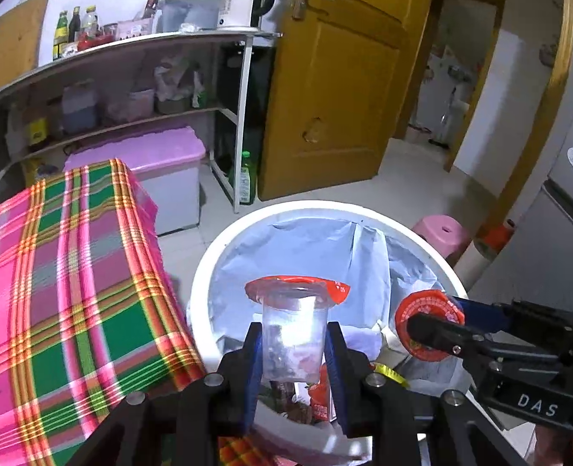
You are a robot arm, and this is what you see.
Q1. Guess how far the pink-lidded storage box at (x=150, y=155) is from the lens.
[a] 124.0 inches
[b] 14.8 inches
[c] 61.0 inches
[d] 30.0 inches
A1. [d] 30.0 inches

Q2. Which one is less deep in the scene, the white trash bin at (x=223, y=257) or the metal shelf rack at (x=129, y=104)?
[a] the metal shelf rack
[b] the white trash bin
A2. [b] the white trash bin

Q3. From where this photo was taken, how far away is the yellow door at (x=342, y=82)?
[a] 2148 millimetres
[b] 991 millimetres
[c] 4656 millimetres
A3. [b] 991 millimetres

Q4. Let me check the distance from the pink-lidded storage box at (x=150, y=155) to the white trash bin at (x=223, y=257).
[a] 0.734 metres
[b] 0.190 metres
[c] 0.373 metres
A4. [a] 0.734 metres

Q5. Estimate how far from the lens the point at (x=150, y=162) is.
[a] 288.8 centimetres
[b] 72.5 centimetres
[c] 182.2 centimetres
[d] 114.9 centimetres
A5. [b] 72.5 centimetres

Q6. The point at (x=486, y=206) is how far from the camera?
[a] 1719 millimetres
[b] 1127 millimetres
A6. [a] 1719 millimetres

